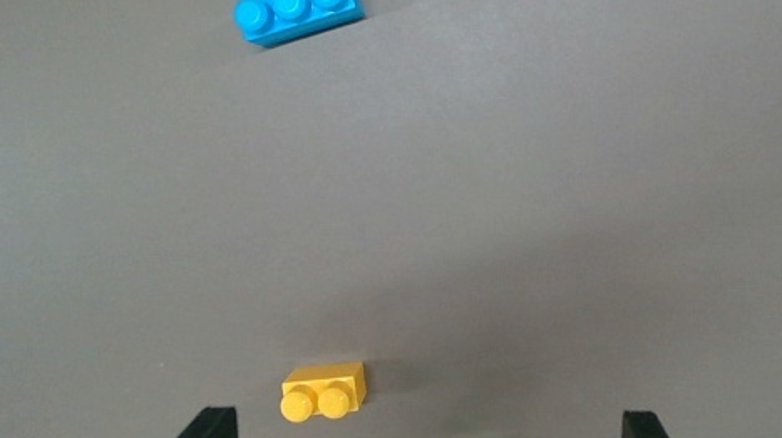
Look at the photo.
1. With pixel rows counted downward from the top edge, which has the smaller row number, the small orange-yellow plastic block near [329, 390] or the blue three-stud brick near [322, 4]?
the blue three-stud brick
2. If this picture were rotated 90 degrees counterclockwise, which of the blue three-stud brick near [322, 4] or the small orange-yellow plastic block near [329, 390] would be further left?
the blue three-stud brick
